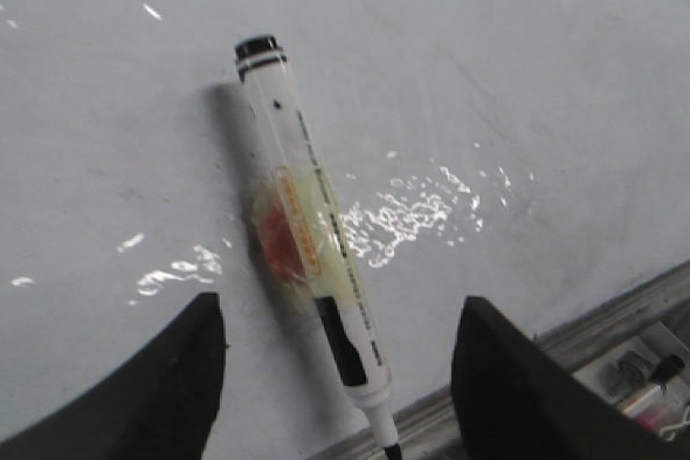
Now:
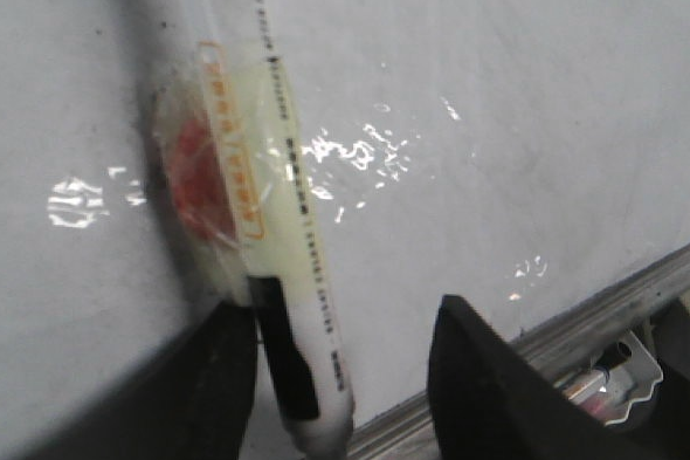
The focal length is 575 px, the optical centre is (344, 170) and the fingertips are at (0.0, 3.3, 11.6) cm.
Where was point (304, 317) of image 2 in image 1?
[350, 319]
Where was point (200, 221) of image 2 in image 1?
[283, 269]
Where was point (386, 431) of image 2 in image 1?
[427, 410]
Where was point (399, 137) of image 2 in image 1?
[412, 201]
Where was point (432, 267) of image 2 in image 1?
[450, 290]
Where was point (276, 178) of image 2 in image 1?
[325, 237]
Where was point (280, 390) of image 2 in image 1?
[340, 367]
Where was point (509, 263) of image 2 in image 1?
[515, 284]
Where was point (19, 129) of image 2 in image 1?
[178, 226]
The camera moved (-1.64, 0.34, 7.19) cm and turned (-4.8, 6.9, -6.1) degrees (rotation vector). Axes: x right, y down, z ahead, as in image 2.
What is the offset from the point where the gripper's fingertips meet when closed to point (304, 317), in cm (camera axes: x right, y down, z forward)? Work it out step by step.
In image 1: (350, 319)
Lens distortion: small
Corrected for the turn = (350, 319) rotated by (4.8, -6.9, 6.1) degrees = (268, 266)
Parallax in y = 266 - 317 = -51 px
Pixels from centre = 266 - 170 = 96 px
Depth = (focal length · move down - pixels from centre · move ahead) / parallax = (575 · 0.34 - 96 · 7.19) / (-51) = (195.5 - 690.24) / (-51) = -494.74 / (-51) = 9.7 cm
Right of the camera = (x - centre x) · depth / focal length = (304 - 344) · 9.7 / 575 = -0.7 cm
Down from the camera = (y - centre y) · depth / focal length = (317 - 170) · 9.7 / 575 = 2.5 cm
From the fingertips = (right, down, depth) - fingertips = (-0.7, 2.5, 9.7) - (0.0, 3.3, 11.6) = (-0.7, -0.8, -1.9) cm
Between the fingers? maybe
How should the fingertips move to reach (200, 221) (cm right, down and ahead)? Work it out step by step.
In image 1: (283, 269)
Lens distortion: small
Corrected for the turn = (283, 269) rotated by (4.8, -6.9, 6.1) degrees = (205, 211)
Parallax in y = 211 - 221 = -10 px
Pixels from centre = 211 - 170 = 41 px
Depth = (focal length · move down - pixels from centre · move ahead) / parallax = (575 · 0.34 - 41 · 7.19) / (-10) = (195.5 - 294.79) / (-10) = -99.29 / (-10) = 9.9 cm
Right of the camera = (x - centre x) · depth / focal length = (200 - 344) · 9.9 / 575 = -2.5 cm
Down from the camera = (y - centre y) · depth / focal length = (221 - 170) · 9.9 / 575 = 0.9 cm
From the fingertips = (right, down, depth) - fingertips = (-2.5, 0.9, 9.9) - (0.0, 3.3, 11.6) = (-2.5, -2.4, -1.7) cm
Between the fingers? no
